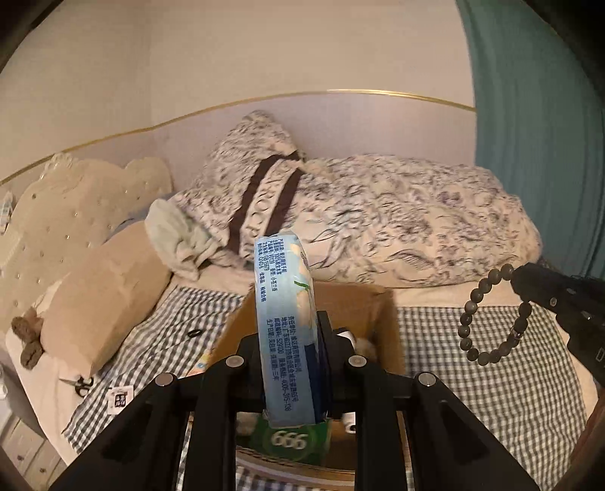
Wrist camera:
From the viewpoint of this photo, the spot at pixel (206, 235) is 65 centimetres away.
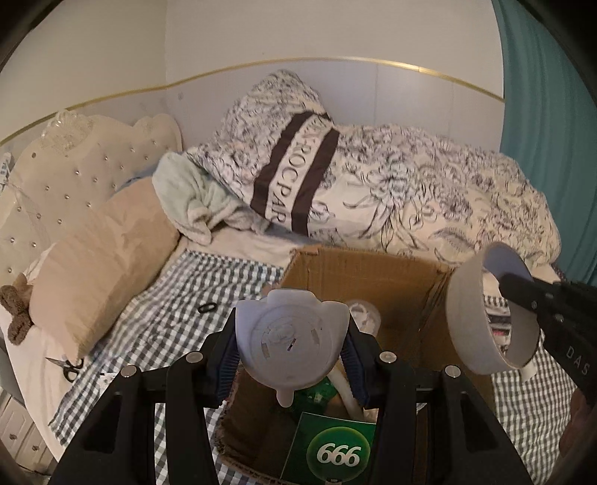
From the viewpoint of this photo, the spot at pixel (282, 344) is 9 centimetres away.
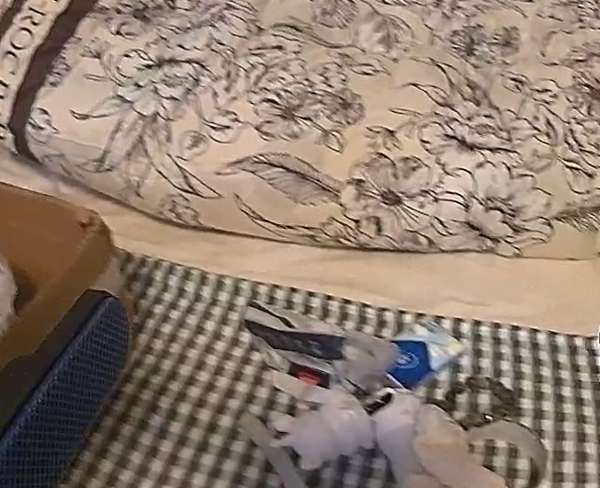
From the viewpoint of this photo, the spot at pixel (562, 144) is 57 centimetres away.
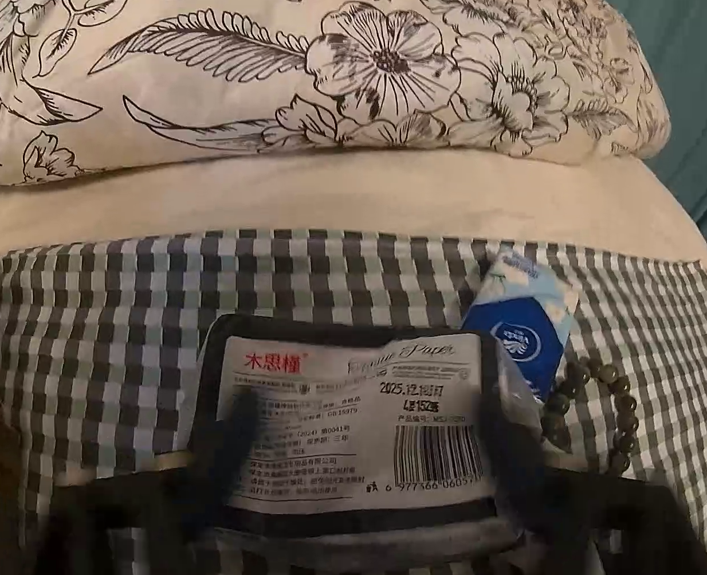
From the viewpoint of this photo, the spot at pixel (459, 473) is 8 centimetres away.
